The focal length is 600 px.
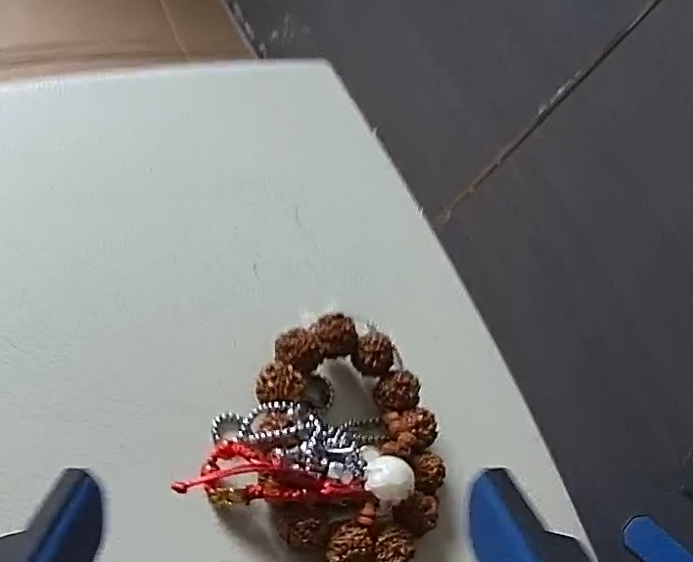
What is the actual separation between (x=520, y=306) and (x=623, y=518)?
0.284 meters

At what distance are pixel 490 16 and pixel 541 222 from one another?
24.8 centimetres

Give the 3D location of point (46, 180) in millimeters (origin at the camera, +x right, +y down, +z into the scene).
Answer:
(-126, -44, 230)

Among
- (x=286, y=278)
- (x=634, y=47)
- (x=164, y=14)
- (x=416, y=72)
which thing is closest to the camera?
(x=286, y=278)

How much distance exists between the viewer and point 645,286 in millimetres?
564

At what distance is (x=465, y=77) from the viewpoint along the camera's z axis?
0.698 metres

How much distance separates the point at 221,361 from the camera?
22.7 centimetres

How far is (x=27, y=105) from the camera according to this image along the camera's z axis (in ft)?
0.800

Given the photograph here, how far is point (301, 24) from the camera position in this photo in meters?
0.923

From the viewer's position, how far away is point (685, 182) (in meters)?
0.510

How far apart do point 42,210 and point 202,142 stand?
0.086 meters

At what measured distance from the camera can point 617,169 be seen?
567 mm

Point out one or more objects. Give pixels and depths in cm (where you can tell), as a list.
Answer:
- red cord (248,477)
- brown bead bracelet (380,409)
- silver chain (277,430)
- pale desk (81,242): 22.4 cm

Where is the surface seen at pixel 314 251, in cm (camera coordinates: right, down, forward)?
(-1.4, -1.3, 27.5)

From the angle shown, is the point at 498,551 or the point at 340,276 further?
the point at 340,276

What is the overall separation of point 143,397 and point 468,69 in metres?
0.611

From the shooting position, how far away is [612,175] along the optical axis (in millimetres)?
574

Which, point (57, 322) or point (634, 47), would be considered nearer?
point (57, 322)
